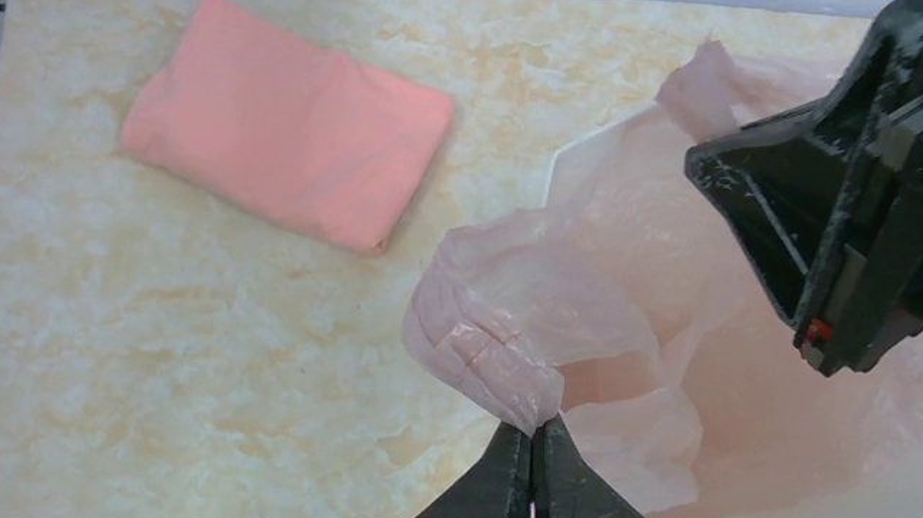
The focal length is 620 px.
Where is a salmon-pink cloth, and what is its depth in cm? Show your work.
Location: (305, 133)
Edge pixels: (160, 72), (419, 183)
Size in pixels = √((419 − 160)² + (183 − 72)²) = 282 px
True size ≈ 22.2 cm
Distance from the camera = focal length × true size ÷ size in pixels = 620 × 22.2 ÷ 282 = 48.8 cm
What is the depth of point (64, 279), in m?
0.483
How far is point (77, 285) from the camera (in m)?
0.484
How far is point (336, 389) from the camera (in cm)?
50.1
